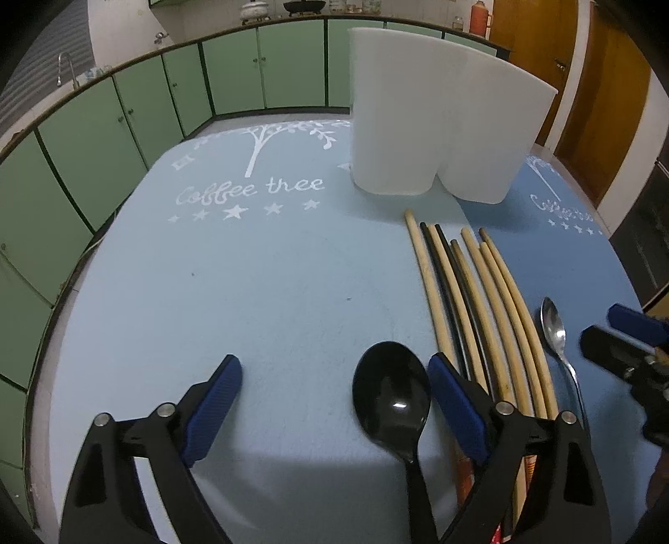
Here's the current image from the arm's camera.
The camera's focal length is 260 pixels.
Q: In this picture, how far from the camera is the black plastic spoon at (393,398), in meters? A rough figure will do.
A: 0.09 meters
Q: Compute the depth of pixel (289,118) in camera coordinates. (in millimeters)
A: 1506 millimeters
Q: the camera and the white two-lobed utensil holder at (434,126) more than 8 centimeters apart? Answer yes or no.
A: yes
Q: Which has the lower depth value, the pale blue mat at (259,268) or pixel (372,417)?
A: pixel (372,417)
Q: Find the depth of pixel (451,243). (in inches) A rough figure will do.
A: 6 inches
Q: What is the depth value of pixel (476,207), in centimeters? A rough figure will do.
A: 18 centimeters
